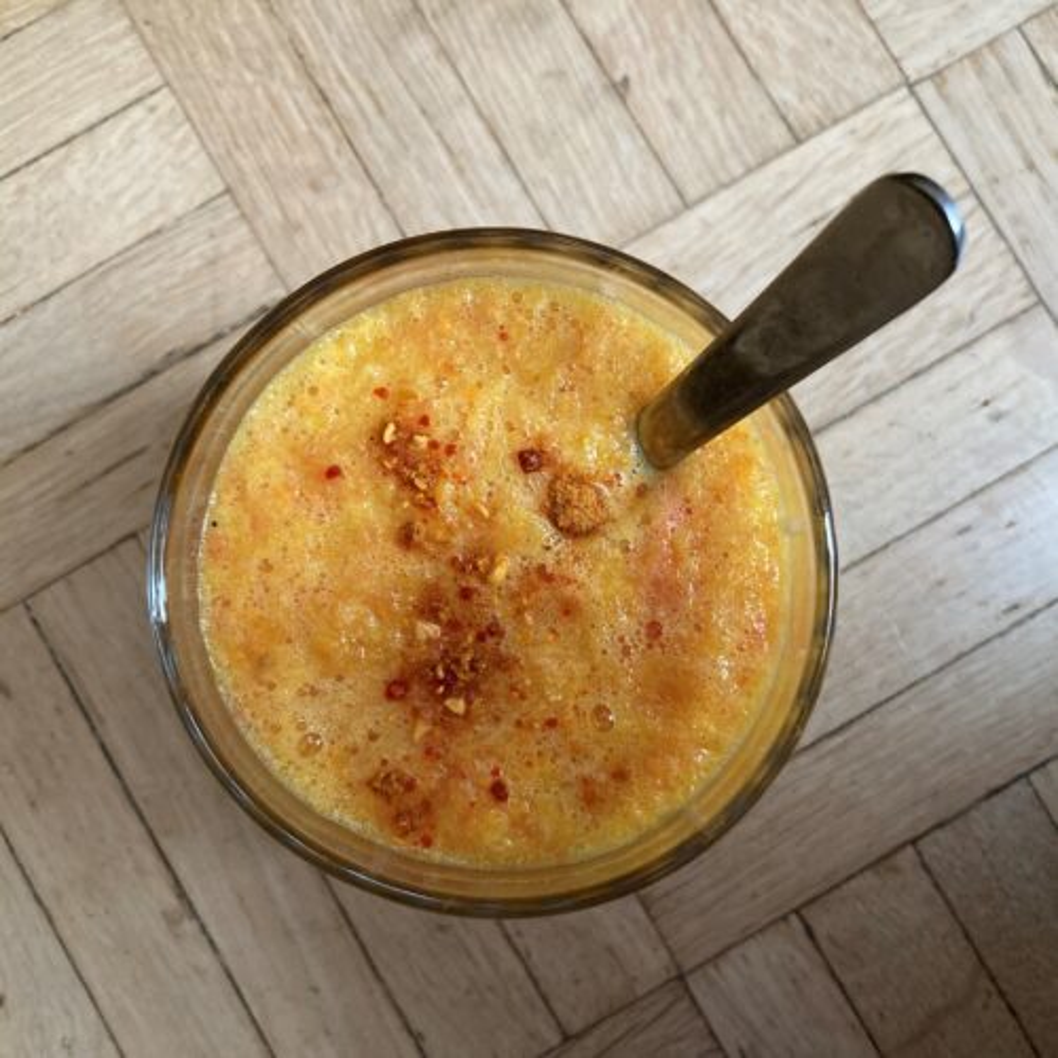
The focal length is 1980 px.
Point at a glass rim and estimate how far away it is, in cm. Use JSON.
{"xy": [204, 417], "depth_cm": 26.2}
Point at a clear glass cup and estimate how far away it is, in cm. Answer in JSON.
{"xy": [384, 858], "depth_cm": 26.6}
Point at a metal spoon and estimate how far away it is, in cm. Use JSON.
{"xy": [813, 309], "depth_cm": 20.7}
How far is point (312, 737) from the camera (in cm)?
26.5
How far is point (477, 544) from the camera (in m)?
0.262
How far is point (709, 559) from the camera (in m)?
0.266
